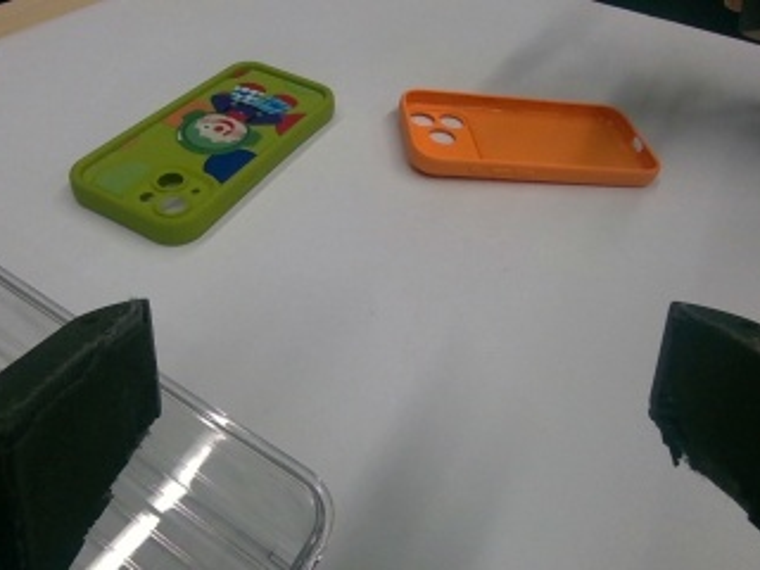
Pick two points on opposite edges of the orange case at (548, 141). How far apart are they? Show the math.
Actual size ≈ 15.7 cm
Edge pixels: (402, 130), (649, 149)
Size in pixels = sqrt((649 - 402)^2 + (149 - 130)^2) = 248 px
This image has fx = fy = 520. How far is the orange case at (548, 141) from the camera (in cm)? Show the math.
Depth = focal length * actual size / size in pixels = 520 * 15.7 / 248 = 32.9 cm
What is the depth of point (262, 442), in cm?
18.4
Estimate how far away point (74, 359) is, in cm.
6.7
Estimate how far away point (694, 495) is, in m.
0.188
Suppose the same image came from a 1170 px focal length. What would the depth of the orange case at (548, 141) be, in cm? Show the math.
Depth = focal length * actual size / size in pixels = 1170 * 15.7 / 248 = 74.1 cm
